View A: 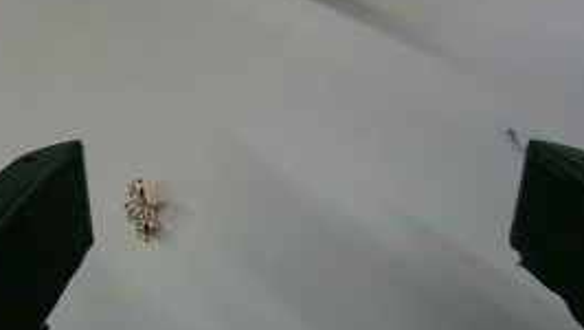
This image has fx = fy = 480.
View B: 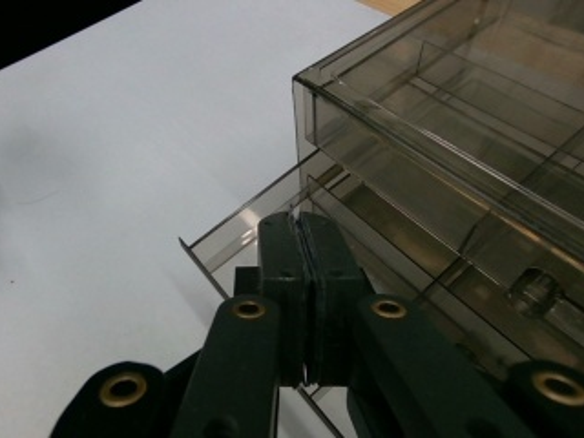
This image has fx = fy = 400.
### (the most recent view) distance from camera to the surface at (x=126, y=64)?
roughly 0.350 meters

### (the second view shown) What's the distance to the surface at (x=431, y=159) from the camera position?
roughly 0.125 meters

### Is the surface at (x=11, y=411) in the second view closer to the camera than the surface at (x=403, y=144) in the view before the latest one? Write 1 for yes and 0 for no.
0

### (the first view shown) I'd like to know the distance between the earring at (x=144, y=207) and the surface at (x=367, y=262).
roughly 0.069 meters

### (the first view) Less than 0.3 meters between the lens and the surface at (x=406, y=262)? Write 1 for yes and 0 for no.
1

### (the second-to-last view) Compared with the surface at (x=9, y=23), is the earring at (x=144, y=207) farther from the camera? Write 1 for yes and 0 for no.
0

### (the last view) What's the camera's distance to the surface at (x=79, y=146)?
roughly 0.293 meters

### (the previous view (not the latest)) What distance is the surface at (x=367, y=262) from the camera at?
roughly 0.132 meters

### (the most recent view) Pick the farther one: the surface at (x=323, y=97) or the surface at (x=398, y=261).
the surface at (x=398, y=261)

